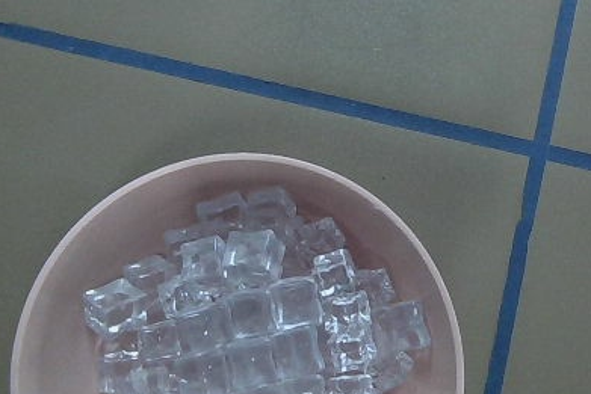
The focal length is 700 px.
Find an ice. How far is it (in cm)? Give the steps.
Position in the image: (114, 308)
Edges: (86, 319), (146, 297)
Span in pixels = sqrt((146 - 86)^2 + (319 - 297)^2) = 64 px
True span: about 3.1 cm
Distance = focal length * true span / span in pixels = 700 * 3.1 / 64 = 33.9 cm
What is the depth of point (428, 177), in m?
0.423
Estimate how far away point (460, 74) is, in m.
0.429
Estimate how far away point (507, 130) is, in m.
0.427
